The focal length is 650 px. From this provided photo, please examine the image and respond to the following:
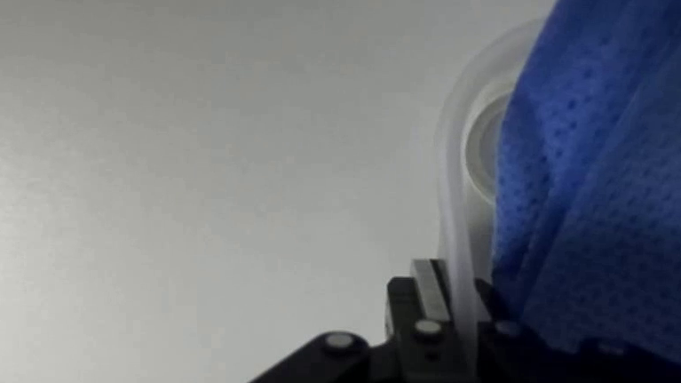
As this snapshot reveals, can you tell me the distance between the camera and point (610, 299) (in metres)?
0.158

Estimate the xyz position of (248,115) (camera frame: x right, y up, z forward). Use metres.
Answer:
(-0.027, 0.022, 0.192)

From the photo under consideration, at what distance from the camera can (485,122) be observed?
0.182m

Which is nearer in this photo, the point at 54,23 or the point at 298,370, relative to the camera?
the point at 298,370

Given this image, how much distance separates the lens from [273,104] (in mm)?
191

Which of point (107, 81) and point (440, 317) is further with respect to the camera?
point (107, 81)

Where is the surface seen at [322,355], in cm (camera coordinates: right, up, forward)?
(-0.3, -3.1, 12.2)

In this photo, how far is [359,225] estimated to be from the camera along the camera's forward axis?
7.75 inches

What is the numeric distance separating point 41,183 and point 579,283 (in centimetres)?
16.1

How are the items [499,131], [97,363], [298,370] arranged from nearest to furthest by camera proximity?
[298,370], [499,131], [97,363]

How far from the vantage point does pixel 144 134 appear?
196 mm

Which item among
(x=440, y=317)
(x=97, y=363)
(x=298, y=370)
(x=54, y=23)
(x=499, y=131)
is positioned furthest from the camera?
(x=97, y=363)

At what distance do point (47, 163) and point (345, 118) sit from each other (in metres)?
0.094

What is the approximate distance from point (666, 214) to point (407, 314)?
65 millimetres

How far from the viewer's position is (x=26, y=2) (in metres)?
0.190

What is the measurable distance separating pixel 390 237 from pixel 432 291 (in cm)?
4.6

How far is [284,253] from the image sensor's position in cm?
20.1

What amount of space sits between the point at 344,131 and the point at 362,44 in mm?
25

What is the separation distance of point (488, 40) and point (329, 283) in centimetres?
8.5

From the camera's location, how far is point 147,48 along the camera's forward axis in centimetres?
19.0

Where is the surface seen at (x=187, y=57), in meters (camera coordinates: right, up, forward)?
(-0.044, 0.039, 0.190)

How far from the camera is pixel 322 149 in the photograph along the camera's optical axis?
192mm

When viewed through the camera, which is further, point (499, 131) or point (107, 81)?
point (107, 81)
